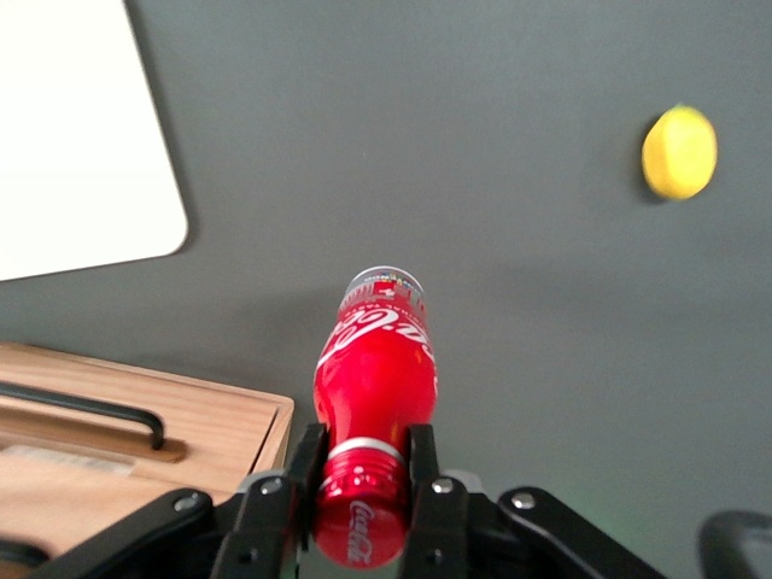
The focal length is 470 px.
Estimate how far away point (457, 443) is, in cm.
55.4
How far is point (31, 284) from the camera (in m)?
0.485
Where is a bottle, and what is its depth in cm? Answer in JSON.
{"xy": [376, 370], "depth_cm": 16.2}
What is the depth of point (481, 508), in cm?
10.5
